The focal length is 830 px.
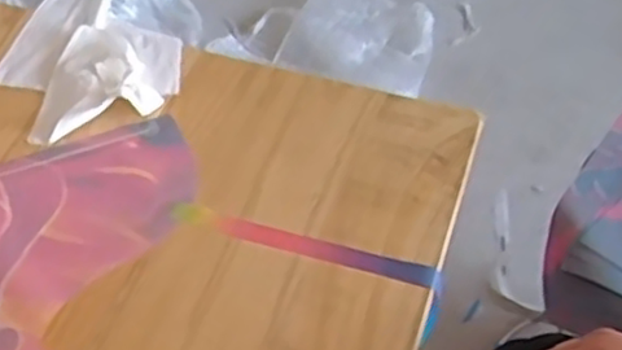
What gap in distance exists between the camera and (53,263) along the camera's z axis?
685mm

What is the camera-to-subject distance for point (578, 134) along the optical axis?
1.48m

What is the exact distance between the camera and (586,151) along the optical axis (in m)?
1.44

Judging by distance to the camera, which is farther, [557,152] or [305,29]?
[305,29]

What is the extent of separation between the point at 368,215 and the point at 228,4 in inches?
41.03

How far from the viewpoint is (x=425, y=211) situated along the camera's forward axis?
727mm

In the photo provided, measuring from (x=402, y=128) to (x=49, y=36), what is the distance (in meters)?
0.38

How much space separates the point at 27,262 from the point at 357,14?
1068mm

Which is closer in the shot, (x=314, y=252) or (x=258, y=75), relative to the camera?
(x=314, y=252)

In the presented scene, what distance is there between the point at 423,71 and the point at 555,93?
0.813 ft

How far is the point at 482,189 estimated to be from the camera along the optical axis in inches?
55.22

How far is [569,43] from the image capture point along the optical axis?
5.217ft

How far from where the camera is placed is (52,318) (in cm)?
64.7

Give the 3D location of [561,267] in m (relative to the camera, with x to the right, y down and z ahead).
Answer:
(0.245, 0.091, 0.801)

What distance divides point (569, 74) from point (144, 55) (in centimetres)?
96.4

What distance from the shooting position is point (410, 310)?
2.143 ft

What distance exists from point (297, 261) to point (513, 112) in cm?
92.4

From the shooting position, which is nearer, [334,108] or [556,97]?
[334,108]

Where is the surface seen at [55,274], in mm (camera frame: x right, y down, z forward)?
(-208, 81, 679)

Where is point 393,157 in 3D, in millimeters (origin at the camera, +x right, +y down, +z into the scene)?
(76, -16, 767)

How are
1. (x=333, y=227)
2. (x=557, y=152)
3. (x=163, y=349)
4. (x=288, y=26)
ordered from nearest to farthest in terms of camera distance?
(x=163, y=349) < (x=333, y=227) < (x=557, y=152) < (x=288, y=26)

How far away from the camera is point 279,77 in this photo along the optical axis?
83.6 centimetres

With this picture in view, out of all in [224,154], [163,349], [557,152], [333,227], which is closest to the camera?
[163,349]
